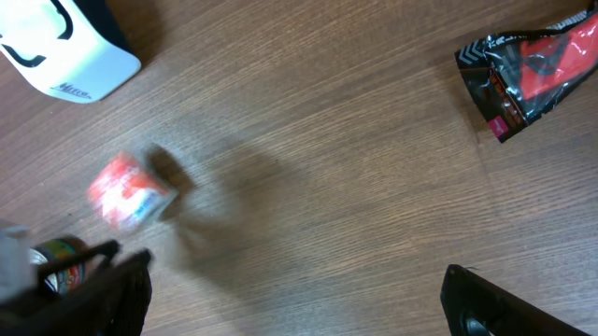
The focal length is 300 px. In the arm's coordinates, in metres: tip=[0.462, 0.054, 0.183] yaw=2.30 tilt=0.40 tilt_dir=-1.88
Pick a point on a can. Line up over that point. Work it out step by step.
Can: at (57, 248)
Spot straight below the gripper: (340, 186)
Gap right in the image ≈ -0.322 m
Gap up in the image ≈ -0.085 m
Image right, in the arm's axes = (cos(yaw), sin(yaw)) = (cos(2.30), sin(2.30)) = (-0.666, 0.746)
Image up, in the arm's axes = (-sin(yaw), cos(yaw)) = (-0.746, -0.666)
Move = gap right · image right + gap up · image up = -0.322 · (-0.666, 0.746) + (-0.085) · (-0.746, -0.666) = (0.278, -0.184) m
Target = tip + move = (0.462, 0.054) + (0.278, -0.184) = (0.740, -0.130) m
Distance to move = √(0.278² + (-0.184)²) = 0.333 m
Lined up already (within 0.02 m)? 0.333 ≥ 0.02, so no
